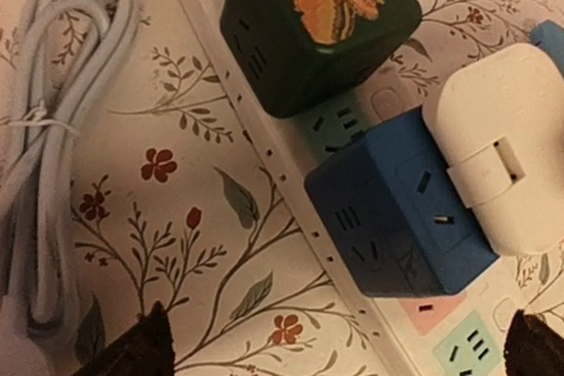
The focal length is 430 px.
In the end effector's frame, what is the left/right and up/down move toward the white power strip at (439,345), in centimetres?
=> It's 4.5 centimetres to the right and 7.9 centimetres down.
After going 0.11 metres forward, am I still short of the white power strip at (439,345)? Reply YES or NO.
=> NO
